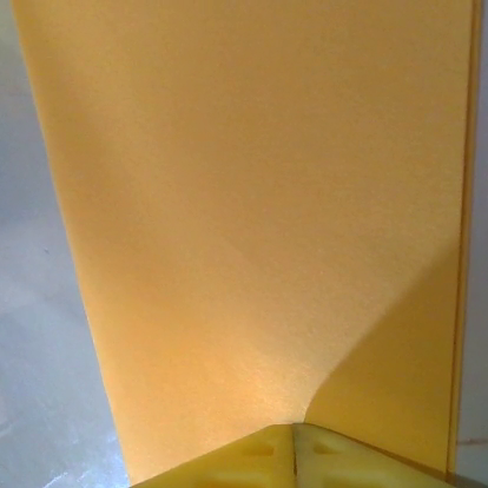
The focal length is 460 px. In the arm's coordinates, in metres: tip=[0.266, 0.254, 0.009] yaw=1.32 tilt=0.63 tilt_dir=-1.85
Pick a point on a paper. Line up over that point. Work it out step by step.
Paper: at (245, 212)
Where the gripper would land: (297, 447)
Gap right in the image ≈ -0.010 m
Gap up in the image ≈ 0.048 m
Image right, in the arm's axes = (cos(yaw), sin(yaw)) = (cos(1.32), sin(1.32)) = (0.248, 0.969)
Image up, in the arm's axes = (-sin(yaw), cos(yaw)) = (-0.969, 0.248)
Move = gap right × image right + gap up × image up = -0.010 × (0.248, 0.969) + 0.048 × (-0.969, 0.248) = (-0.049, 0.002) m
New position = tip + move = (0.266, 0.254) + (-0.049, 0.002) = (0.217, 0.256) m
Length of the move = √((-0.049)² + 0.002²) = 0.049 m
Lined up already (within 0.02 m)? 0.049 ≥ 0.02, so no
